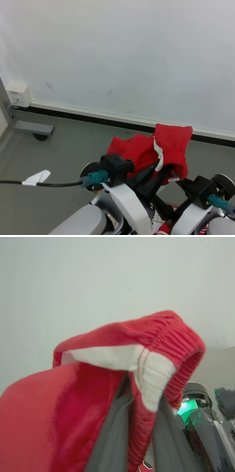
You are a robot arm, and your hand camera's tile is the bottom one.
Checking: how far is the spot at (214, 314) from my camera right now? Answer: approx. 1.07 m
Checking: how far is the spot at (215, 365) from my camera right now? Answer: approx. 0.67 m
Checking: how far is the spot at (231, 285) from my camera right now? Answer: approx. 1.02 m
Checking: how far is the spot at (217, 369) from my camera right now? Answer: approx. 0.63 m
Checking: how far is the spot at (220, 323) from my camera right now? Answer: approx. 1.15 m
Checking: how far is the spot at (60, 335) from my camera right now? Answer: approx. 0.63 m
